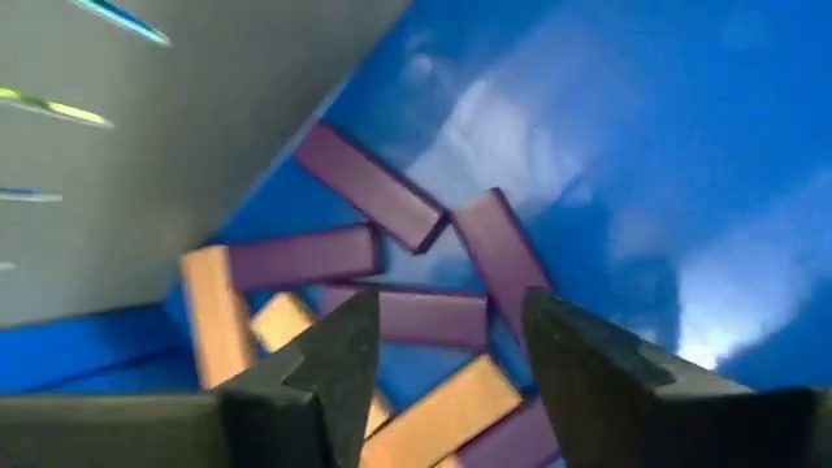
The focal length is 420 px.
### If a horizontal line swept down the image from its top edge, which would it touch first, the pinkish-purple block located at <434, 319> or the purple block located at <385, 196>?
The purple block.

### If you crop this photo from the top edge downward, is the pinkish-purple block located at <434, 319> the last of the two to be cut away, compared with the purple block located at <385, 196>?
Yes.

